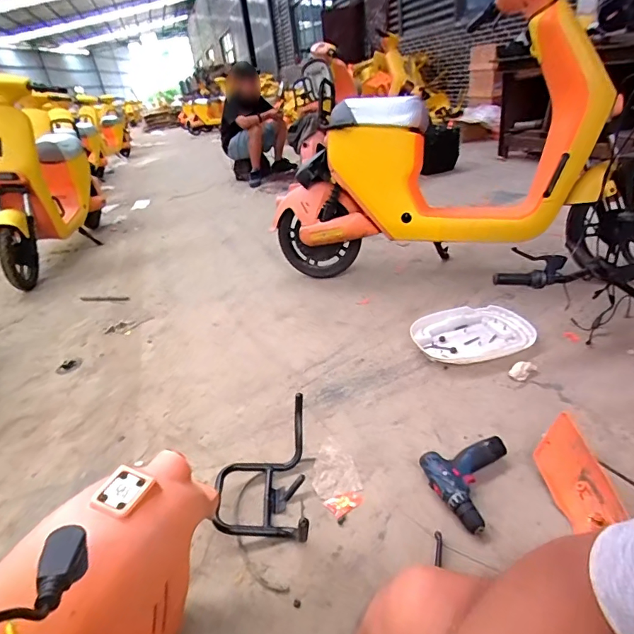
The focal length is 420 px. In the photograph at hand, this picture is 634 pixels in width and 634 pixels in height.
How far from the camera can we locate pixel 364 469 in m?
0.985

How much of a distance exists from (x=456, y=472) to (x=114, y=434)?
93.8 centimetres

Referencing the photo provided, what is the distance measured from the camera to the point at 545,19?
1.468 metres

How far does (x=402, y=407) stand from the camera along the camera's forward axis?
45.38 inches

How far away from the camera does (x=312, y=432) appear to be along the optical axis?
3.602ft

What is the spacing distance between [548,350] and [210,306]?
1360mm

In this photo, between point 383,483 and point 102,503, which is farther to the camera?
point 383,483

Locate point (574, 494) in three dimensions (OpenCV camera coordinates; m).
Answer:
(0.522, 0.359, 0.852)

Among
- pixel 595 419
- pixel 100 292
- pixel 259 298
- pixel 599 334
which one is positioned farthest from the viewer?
pixel 100 292

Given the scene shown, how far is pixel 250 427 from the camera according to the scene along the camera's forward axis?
1165mm

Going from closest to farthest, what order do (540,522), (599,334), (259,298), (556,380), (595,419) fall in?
(540,522)
(595,419)
(556,380)
(599,334)
(259,298)

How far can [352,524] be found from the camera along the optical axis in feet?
2.849

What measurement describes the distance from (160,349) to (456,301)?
1.176 m

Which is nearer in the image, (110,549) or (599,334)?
(110,549)

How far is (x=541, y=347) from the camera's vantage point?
1.294 m

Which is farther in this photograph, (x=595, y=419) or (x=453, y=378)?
(x=453, y=378)

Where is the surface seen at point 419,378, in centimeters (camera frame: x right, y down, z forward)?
(30.4, 18.2, 124.9)

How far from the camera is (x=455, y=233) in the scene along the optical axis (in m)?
1.666

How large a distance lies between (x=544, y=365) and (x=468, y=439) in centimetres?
38.3

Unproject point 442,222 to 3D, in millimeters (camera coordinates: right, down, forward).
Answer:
(498, -374, 1668)

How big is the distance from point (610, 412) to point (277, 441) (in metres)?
0.844

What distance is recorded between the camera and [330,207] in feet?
6.036

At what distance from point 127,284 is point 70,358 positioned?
27.72 inches
